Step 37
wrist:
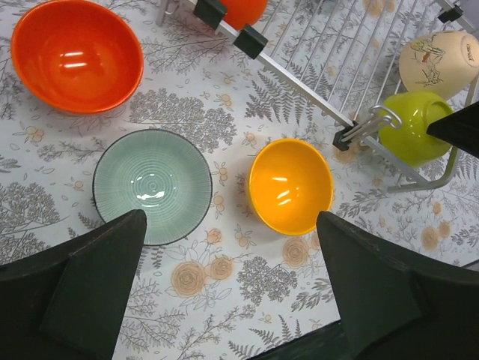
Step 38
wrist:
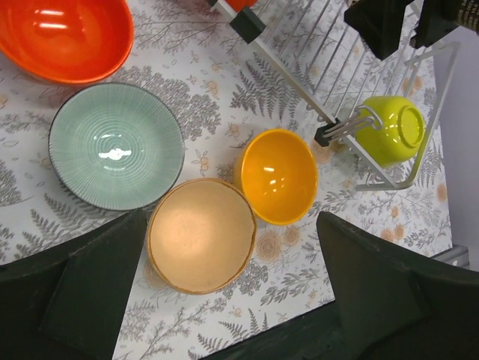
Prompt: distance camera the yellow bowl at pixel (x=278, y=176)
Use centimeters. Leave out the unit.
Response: 37.9

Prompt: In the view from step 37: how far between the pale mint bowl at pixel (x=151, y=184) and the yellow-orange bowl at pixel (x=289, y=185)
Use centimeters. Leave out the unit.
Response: 17.2

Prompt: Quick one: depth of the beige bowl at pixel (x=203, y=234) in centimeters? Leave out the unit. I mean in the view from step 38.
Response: 33.7

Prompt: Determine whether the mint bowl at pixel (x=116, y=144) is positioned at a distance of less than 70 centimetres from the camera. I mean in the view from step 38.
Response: yes

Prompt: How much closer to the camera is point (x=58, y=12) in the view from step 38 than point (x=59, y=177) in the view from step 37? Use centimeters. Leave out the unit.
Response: 4.4

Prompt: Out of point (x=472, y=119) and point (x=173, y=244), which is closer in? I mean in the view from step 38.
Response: point (x=173, y=244)

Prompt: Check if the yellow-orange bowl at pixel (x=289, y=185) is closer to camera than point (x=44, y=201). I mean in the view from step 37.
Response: no

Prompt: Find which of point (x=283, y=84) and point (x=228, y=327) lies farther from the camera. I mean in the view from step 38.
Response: point (x=283, y=84)

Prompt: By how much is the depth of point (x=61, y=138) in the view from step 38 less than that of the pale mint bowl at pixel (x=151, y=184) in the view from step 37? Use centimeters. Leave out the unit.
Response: 7.8

